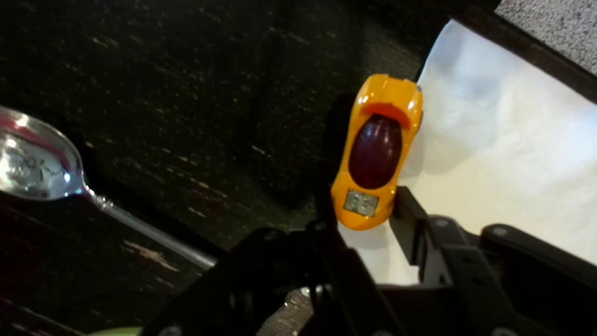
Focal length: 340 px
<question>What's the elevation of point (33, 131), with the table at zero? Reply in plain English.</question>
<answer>It's 16 millimeters up.</answer>
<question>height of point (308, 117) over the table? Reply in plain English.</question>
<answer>Its height is 0 millimeters.</answer>
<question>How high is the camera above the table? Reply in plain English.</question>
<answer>The camera is at 179 millimeters.</answer>
